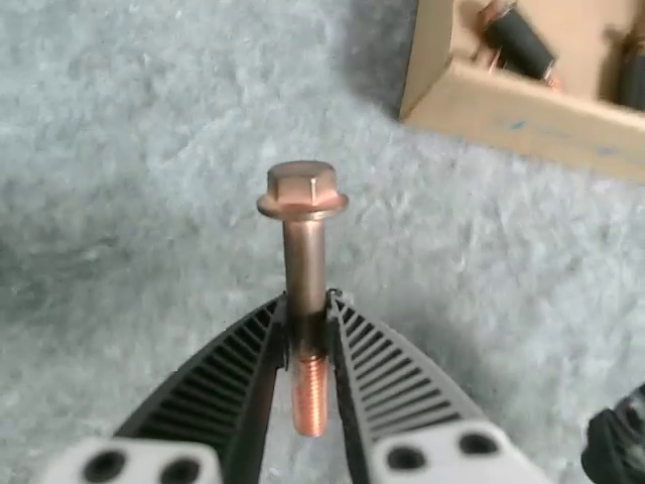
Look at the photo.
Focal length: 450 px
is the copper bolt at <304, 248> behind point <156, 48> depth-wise No
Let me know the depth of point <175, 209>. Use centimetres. Around 20.7 cm
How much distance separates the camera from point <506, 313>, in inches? Around 8.7 in
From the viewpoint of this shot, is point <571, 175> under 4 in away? No
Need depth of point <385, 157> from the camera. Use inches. Around 8.8 in
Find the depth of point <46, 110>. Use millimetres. Around 206 mm
